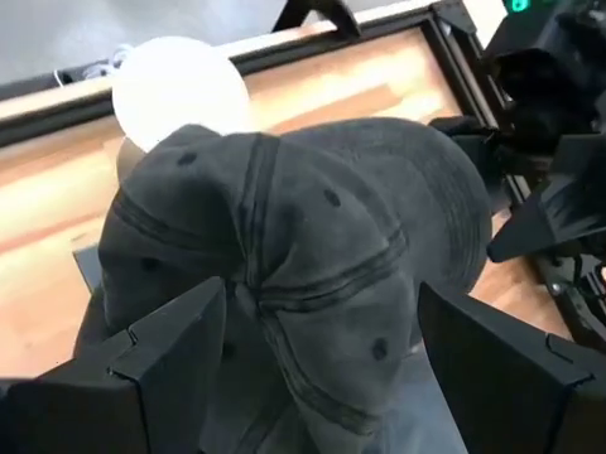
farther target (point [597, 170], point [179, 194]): Point [597, 170].
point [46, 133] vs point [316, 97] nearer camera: Point [46, 133].
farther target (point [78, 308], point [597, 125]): Point [78, 308].
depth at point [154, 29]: 1.373 m.
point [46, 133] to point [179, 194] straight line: 0.329 m.
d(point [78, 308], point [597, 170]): 0.425 m.
